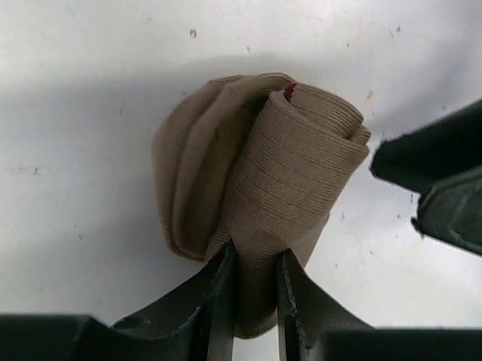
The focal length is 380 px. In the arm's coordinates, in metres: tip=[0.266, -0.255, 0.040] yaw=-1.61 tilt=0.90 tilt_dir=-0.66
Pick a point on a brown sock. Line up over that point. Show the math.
Brown sock: at (257, 155)
Going straight down, the gripper lands at: (221, 235)
Gap right in the picture ≈ -0.008 m (measured parallel to the ground, though from here the point appears right of the landing spot)
Gap up in the picture ≈ 0.039 m
Picture right, in the arm's axes = (cos(yaw), sin(yaw)) = (cos(-1.61), sin(-1.61)) = (-0.039, -0.999)
Picture up, in the arm's axes = (-sin(yaw), cos(yaw)) = (0.999, -0.039)
Move = gap right × picture right + gap up × picture up = -0.008 × (-0.039, -0.999) + 0.039 × (0.999, -0.039) = (0.039, 0.006) m
New position = tip + move = (0.266, -0.255) + (0.039, 0.006) = (0.305, -0.249) m
Length of the move = √(0.039² + 0.006²) = 0.039 m
Lined up before the move (within 0.02 m)? 0.039 ≥ 0.02, so no
